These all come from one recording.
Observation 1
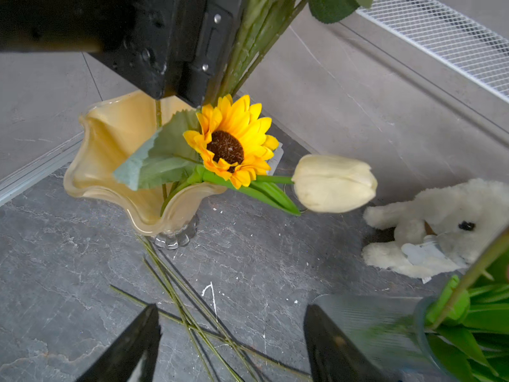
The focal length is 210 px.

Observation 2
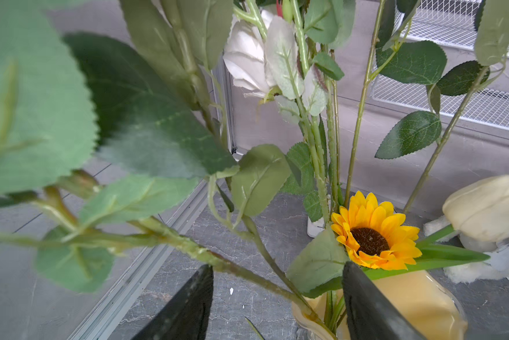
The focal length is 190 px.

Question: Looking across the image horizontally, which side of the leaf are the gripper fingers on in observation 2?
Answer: left

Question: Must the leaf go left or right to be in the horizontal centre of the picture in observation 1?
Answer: right

